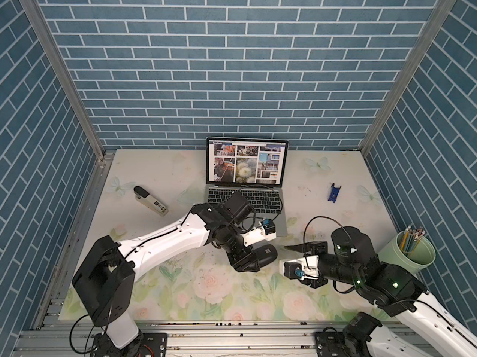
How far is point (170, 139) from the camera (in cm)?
121.8
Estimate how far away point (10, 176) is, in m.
0.733
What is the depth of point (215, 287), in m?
0.859
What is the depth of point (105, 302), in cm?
43.5
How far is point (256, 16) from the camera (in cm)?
83.5
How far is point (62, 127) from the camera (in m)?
0.987
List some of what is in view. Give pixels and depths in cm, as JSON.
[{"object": "silver open laptop", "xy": [257, 165], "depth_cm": 104.8}, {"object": "aluminium base rail", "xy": [191, 345], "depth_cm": 77.0}, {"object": "grey black handheld remote", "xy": [141, 194], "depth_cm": 102.6}, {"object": "blue plastic clip", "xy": [335, 190], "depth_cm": 108.3}, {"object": "coloured pencils bundle", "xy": [411, 236], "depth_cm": 78.2}]
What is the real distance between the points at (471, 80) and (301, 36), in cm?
47.5
